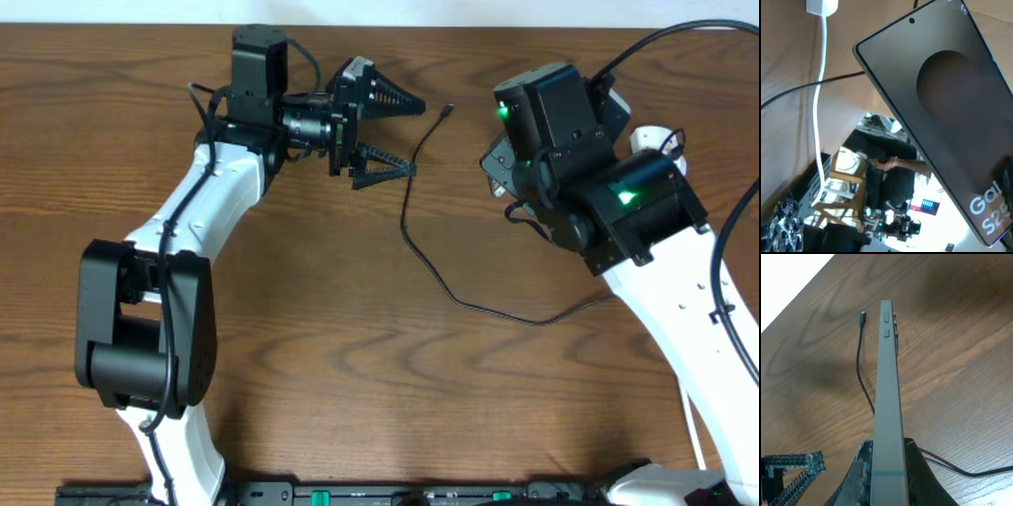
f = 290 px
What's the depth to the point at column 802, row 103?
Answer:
The depth is 53.5 centimetres.
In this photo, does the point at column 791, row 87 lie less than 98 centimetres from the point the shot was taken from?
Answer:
yes
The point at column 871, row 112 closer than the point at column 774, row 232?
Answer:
no
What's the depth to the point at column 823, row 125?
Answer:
Close to 65.9 centimetres.
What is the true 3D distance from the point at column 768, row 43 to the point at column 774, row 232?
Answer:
About 35.9 centimetres, straight-line.
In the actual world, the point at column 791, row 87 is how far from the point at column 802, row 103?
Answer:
About 5.2 centimetres, straight-line.
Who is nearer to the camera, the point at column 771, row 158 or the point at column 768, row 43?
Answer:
The nearer one is the point at column 768, row 43.
